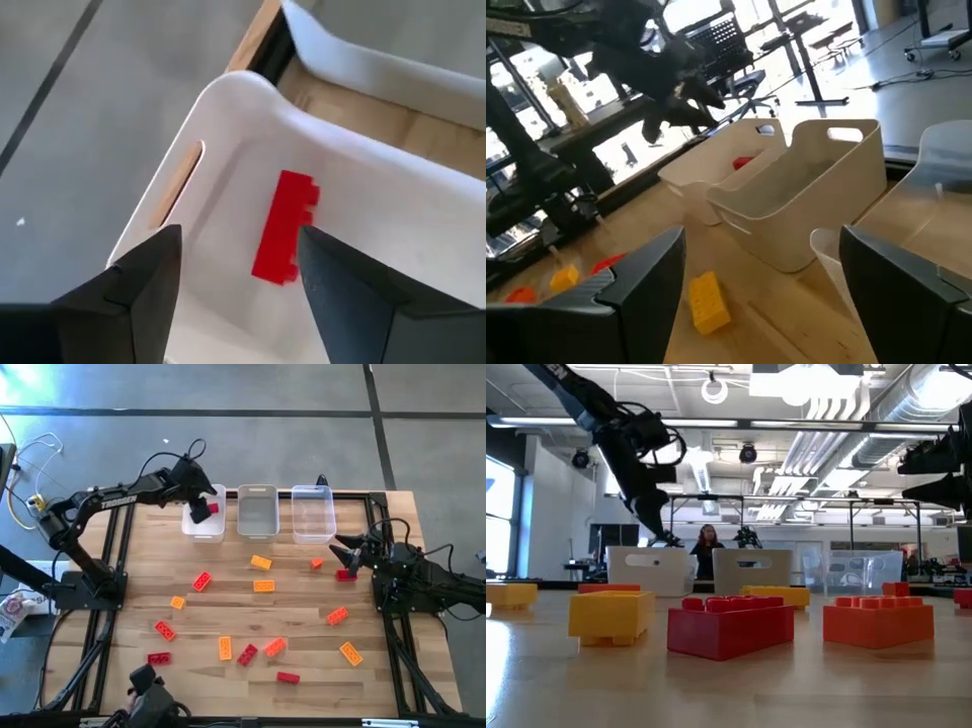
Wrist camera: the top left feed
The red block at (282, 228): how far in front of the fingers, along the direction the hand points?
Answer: 0.071 m
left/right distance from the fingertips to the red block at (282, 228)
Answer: 0.028 m right
